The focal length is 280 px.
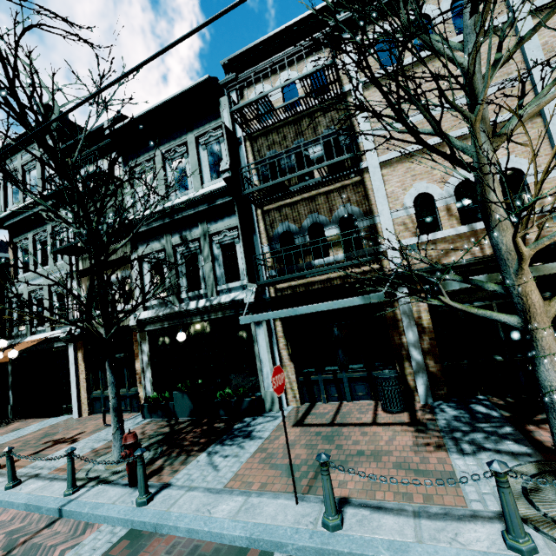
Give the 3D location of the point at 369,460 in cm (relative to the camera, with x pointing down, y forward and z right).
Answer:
(328, 499, 165)

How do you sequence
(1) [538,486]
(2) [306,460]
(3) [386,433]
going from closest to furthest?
(1) [538,486] < (2) [306,460] < (3) [386,433]

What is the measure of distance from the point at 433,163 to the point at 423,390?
19.6ft

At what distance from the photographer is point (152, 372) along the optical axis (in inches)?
409

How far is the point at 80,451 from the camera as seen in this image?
25.3 ft

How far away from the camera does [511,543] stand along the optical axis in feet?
9.54

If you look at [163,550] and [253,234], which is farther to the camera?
[253,234]

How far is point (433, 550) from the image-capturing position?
304cm

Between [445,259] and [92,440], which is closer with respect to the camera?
[445,259]

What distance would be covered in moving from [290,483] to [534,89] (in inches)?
401

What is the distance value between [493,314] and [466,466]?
8.53ft

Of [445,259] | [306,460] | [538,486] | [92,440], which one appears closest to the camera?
[538,486]

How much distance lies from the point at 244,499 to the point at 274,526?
84 centimetres

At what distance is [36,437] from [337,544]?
11.6m

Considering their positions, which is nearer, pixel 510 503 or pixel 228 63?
pixel 510 503

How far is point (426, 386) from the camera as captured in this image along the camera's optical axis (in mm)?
7090

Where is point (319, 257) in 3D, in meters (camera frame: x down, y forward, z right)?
(-0.64, 8.67, 1.29)

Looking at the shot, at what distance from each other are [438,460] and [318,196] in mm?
6993

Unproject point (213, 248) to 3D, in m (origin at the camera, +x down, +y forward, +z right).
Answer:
(-1.06, 9.85, -2.29)

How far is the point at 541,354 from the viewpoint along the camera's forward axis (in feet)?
11.1

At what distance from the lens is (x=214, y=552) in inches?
145

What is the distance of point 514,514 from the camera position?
115 inches

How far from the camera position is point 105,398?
37.6ft
